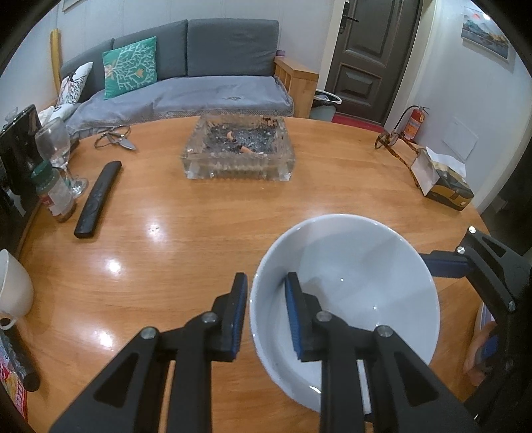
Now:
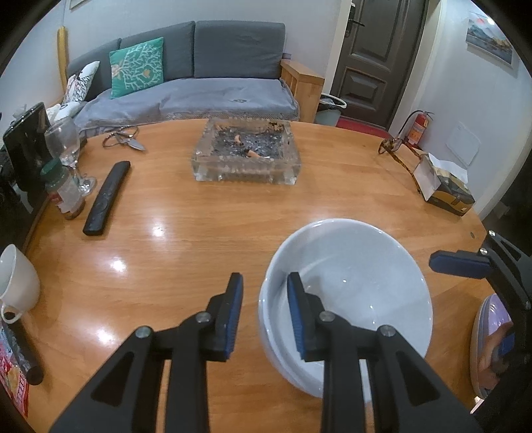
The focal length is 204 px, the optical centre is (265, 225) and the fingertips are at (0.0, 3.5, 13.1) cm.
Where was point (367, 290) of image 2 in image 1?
[366, 288]
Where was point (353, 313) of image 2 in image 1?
[351, 312]
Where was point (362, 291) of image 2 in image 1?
[361, 290]
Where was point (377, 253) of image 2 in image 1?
[377, 248]
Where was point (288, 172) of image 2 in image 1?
[282, 168]
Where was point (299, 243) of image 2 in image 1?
[296, 241]
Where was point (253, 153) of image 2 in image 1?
[246, 149]
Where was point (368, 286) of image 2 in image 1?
[368, 283]
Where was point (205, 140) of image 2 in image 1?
[196, 137]
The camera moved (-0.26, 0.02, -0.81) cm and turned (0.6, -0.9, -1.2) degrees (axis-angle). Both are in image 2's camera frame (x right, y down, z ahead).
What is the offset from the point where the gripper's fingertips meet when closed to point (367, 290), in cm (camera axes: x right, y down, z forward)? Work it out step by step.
Match in image 1: (366, 288)
Lens distortion: too large to triangulate
Estimated depth ≈ 14.0 cm
Right of the camera ≈ 8.0 cm
Down from the camera ≈ 5.1 cm
From the fingertips = (right, down, depth) - fingertips = (8.0, 5.1, 14.0) - (0.0, 3.5, 13.1) = (8.0, 1.6, 0.9) cm
Is that point where the fingertips would close? no
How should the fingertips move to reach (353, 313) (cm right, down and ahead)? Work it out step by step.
Match in image 1: (351, 312)
Lens distortion: too large to triangulate
Estimated depth ≈ 13.8 cm
Right of the camera ≈ 6.9 cm
Down from the camera ≈ 6.8 cm
From the fingertips = (right, down, depth) - fingertips = (6.9, 6.8, 13.8) - (0.0, 3.5, 13.1) = (6.9, 3.3, 0.7) cm
Is that point where the fingertips would close? no
